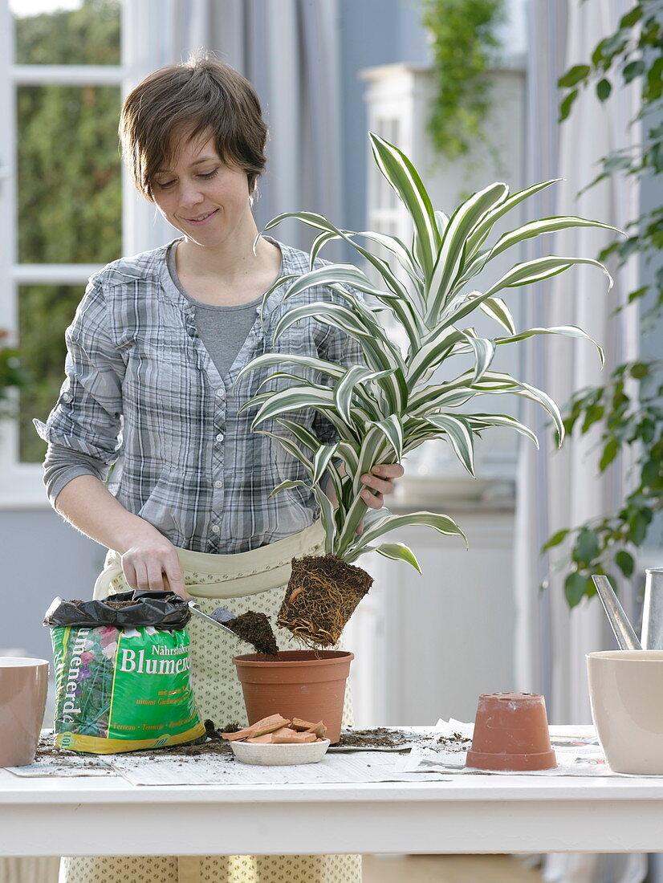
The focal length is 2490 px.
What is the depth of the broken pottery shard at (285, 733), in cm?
341.1
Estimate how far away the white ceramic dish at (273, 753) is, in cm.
338.9
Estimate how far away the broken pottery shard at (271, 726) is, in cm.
342.4
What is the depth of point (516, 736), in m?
3.389
